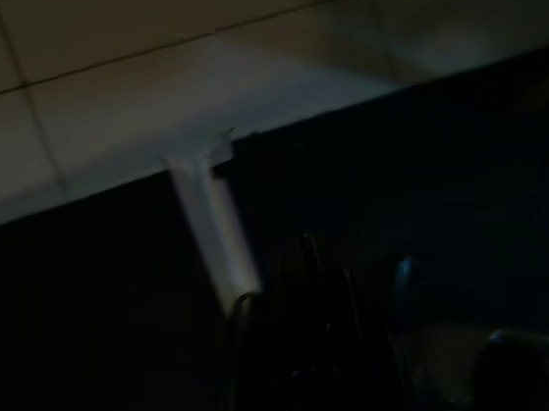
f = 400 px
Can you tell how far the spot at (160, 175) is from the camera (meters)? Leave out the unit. 0.668
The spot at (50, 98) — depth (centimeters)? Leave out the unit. 64.1
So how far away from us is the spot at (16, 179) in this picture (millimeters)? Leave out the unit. 623
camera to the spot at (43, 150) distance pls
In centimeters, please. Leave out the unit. 63.3
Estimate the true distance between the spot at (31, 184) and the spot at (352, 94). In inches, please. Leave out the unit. 21.9
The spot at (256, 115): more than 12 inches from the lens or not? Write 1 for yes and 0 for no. 1
